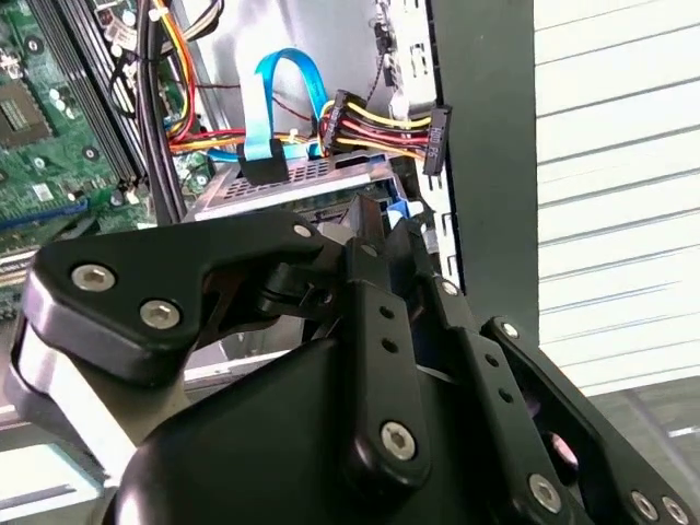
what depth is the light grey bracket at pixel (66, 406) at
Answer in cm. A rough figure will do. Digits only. 7
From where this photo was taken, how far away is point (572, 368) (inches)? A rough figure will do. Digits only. 19
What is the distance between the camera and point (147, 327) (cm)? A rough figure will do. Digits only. 7
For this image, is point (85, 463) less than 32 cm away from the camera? no
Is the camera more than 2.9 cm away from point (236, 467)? yes
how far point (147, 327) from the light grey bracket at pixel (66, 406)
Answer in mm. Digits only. 20
